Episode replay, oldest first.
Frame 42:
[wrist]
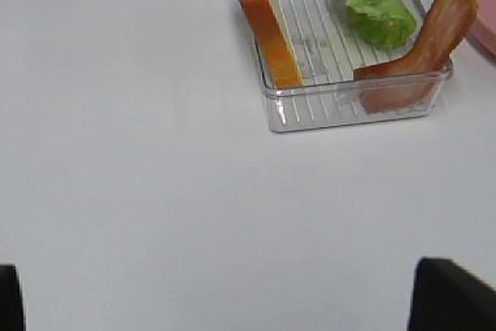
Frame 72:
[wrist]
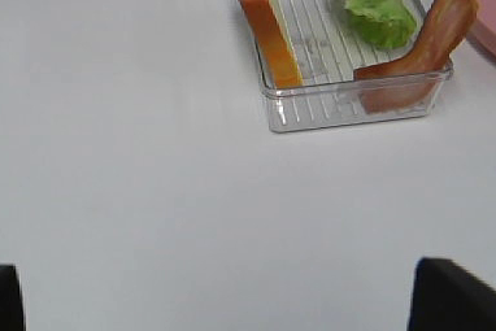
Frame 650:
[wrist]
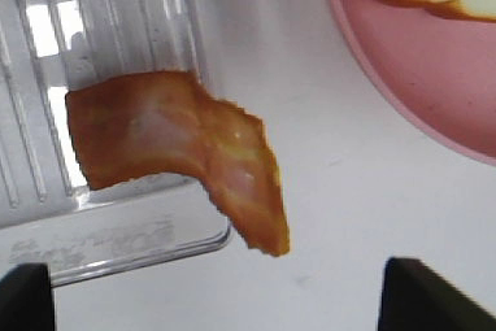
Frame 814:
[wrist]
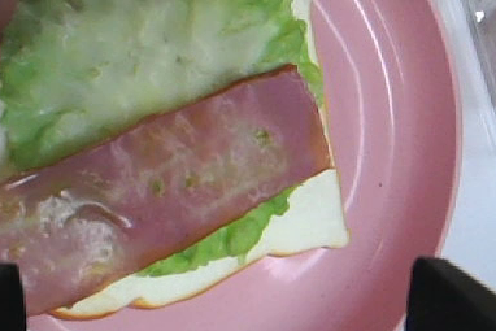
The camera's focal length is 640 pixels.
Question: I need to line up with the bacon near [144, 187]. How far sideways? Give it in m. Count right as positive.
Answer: -0.021

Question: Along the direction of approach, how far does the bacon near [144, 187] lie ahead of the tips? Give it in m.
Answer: 0.084

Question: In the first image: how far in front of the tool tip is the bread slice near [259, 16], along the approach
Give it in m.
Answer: 0.340

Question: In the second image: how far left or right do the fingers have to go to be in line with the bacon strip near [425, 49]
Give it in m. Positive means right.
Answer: +0.158

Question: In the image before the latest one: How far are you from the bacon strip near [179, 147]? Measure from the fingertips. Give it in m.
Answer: 0.130

